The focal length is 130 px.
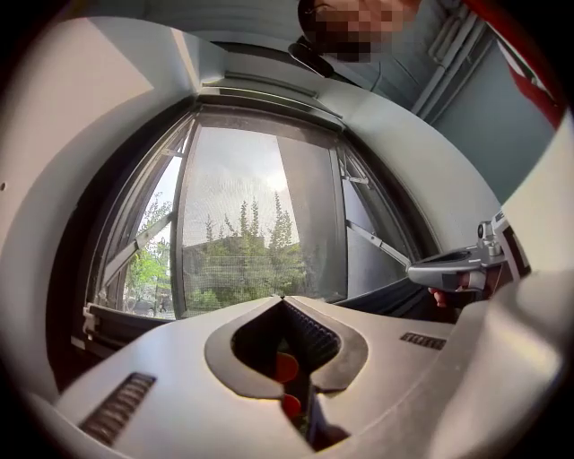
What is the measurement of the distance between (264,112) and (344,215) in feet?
1.891

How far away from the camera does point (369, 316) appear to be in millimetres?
61

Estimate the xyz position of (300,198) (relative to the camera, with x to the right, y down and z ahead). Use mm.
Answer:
(60, -136, 570)

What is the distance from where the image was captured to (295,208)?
558 millimetres

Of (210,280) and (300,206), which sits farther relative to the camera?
(300,206)

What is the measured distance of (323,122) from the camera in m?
0.547

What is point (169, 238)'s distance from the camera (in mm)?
352

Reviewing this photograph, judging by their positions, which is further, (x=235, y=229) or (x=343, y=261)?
(x=343, y=261)

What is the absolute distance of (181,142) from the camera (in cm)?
35.3

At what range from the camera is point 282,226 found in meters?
0.532

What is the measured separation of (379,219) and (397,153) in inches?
10.24

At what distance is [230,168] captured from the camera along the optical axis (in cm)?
47.5

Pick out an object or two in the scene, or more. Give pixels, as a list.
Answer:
- window screen (255, 224)

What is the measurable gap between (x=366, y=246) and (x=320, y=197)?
0.961ft

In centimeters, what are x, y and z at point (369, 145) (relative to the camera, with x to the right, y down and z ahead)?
(37.6, -37.9, 49.1)

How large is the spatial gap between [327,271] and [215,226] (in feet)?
1.651

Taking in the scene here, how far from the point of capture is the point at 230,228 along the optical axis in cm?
45.9
